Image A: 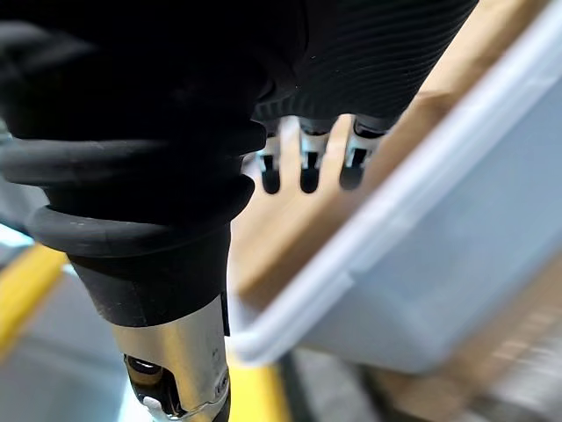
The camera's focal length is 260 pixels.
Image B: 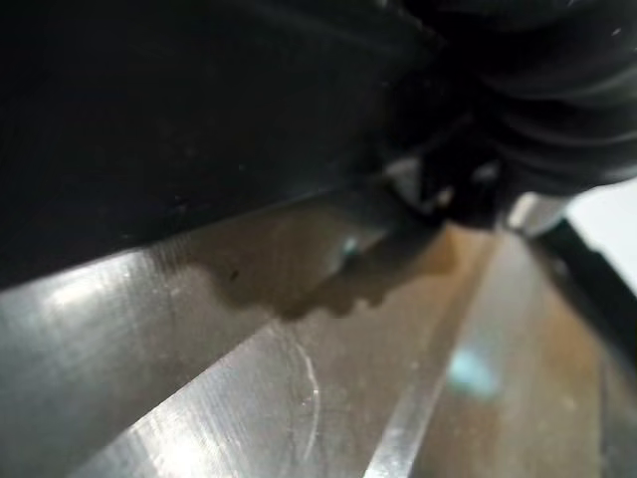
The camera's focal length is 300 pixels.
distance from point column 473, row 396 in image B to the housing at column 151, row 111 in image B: 12 centimetres
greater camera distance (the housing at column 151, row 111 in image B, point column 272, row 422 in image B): point column 272, row 422 in image B
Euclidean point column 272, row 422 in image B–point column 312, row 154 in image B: 6 centimetres
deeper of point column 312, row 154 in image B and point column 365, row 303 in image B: point column 365, row 303 in image B
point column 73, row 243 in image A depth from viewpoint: 6 centimetres
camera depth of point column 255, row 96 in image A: 7 centimetres
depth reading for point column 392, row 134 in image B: 8 centimetres
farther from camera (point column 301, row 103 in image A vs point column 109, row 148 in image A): point column 301, row 103 in image A
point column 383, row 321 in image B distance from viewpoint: 9 centimetres
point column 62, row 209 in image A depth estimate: 6 centimetres
